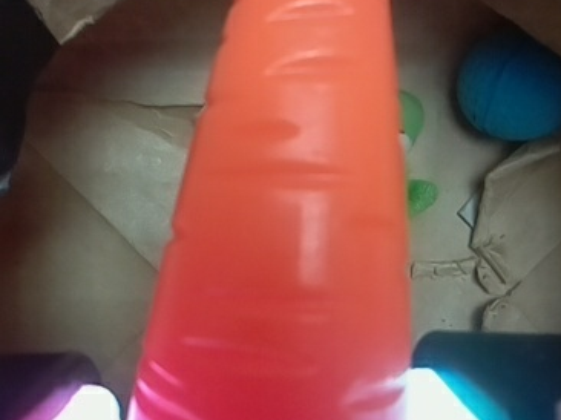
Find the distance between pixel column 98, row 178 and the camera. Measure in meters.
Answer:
Roughly 0.18 meters.
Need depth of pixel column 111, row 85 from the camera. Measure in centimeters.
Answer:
It's roughly 18 centimeters from the lens.
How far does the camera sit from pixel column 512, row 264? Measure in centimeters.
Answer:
Looks like 21 centimeters.
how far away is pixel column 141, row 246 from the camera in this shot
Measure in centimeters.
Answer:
19 centimeters from the camera.
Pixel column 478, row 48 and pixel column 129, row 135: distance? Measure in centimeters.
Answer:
approx 13 centimeters
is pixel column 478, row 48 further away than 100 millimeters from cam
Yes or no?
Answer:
Yes
